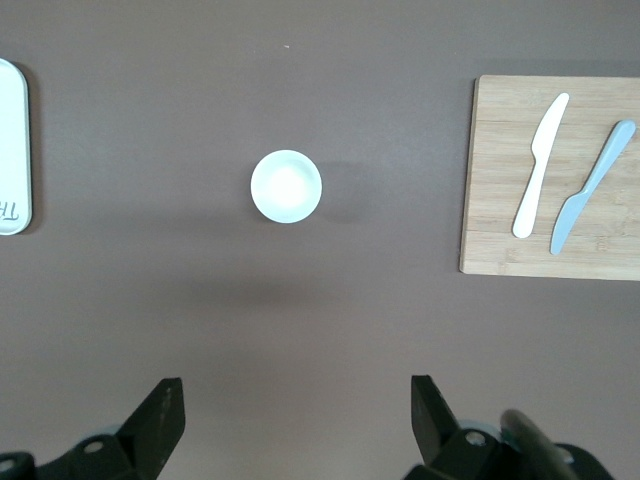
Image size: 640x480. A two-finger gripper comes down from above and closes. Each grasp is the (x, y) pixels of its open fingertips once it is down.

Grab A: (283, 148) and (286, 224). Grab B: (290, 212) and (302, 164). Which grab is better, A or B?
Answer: A

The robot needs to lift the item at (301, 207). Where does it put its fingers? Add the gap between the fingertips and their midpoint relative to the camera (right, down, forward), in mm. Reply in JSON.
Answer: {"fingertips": [[288, 147], [293, 225]], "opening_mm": 90, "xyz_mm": [-37, -64, 455]}

